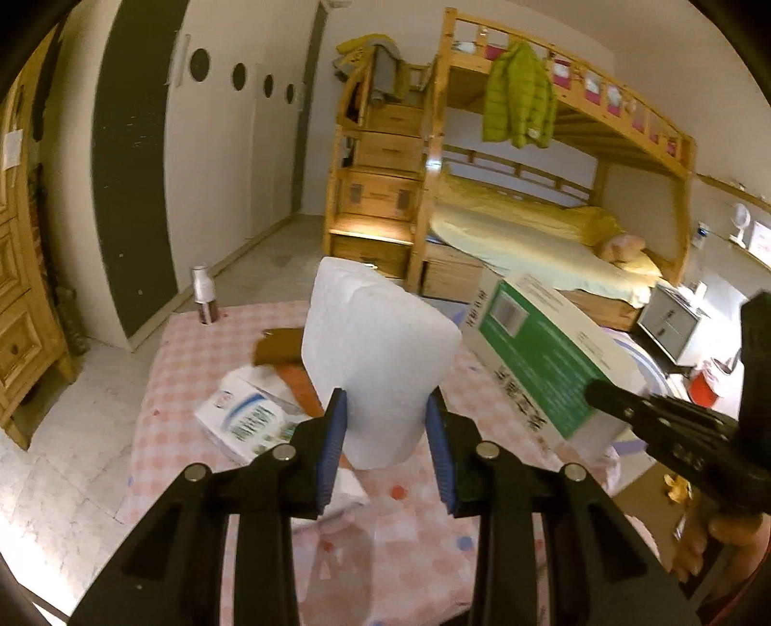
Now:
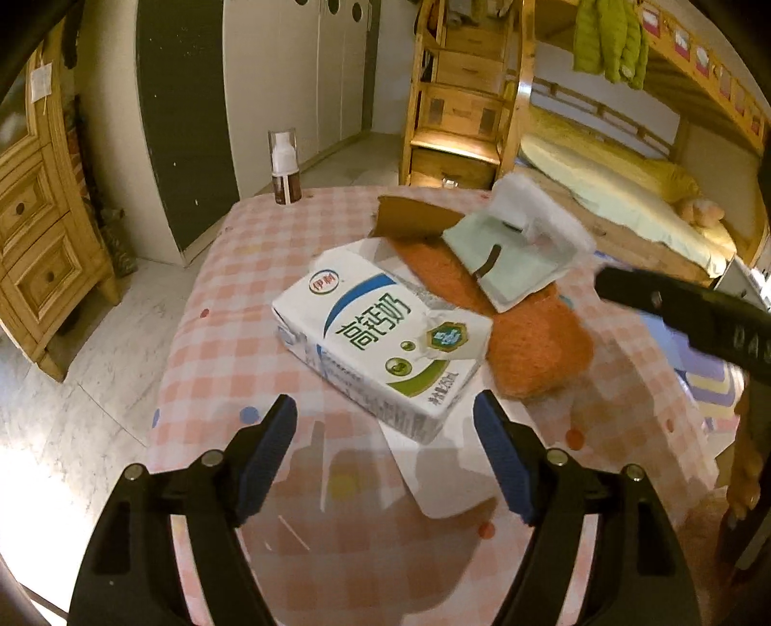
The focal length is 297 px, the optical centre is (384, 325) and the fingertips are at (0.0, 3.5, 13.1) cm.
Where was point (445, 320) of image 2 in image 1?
[292, 422]
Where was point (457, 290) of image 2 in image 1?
[309, 397]
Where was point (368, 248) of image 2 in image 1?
[257, 368]
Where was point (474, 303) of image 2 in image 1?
[315, 407]
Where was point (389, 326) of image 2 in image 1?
[259, 426]
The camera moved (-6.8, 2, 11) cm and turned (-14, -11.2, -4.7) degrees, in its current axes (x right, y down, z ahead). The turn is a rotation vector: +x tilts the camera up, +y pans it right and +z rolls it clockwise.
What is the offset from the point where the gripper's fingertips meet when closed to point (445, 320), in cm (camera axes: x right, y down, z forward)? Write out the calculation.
In image 1: (292, 422)
Lens distortion: too large to triangulate
Depth ≈ 15.9 cm
Right of the camera = (x - centre x) · depth / focal length = (445 - 384) · 15.9 / 297 = 3.3 cm
Down from the camera = (y - centre y) · depth / focal length = (320 - 325) · 15.9 / 297 = -0.3 cm
Offset = (right, down, depth) - fingertips = (3.3, -0.3, 15.9) - (0.0, 3.5, 13.1) = (3.3, -3.8, 2.8) cm
Is that point where the fingertips would close? no
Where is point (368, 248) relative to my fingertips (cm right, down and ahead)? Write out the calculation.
In image 1: (257, 368)
Lens distortion: too large to triangulate
Depth ≈ 22.7 cm
Right of the camera ≈ -1.3 cm
Down from the camera ≈ -6.1 cm
Offset = (right, down, depth) - fingertips = (-1.3, -6.1, 22.7) - (0.0, 3.5, 13.1) = (-1.3, -9.6, 9.6) cm
Is that point where the fingertips would close? no
